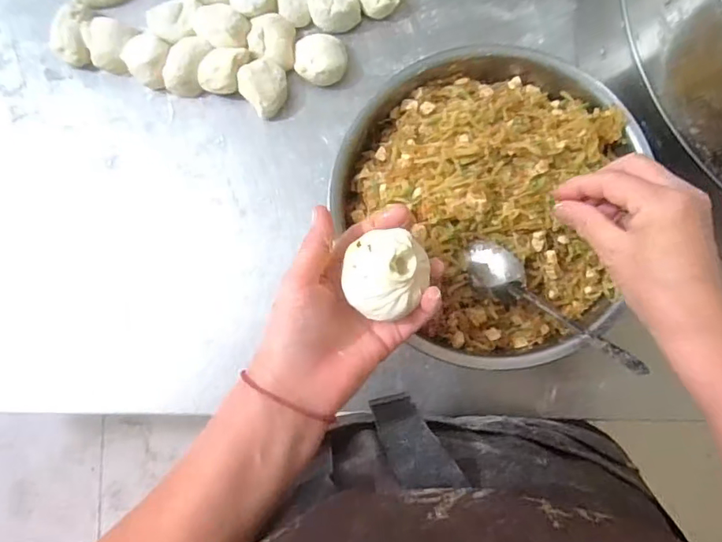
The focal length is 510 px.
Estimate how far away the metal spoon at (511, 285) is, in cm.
40.9
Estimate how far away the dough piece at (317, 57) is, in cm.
49.8
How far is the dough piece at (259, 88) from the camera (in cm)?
49.7
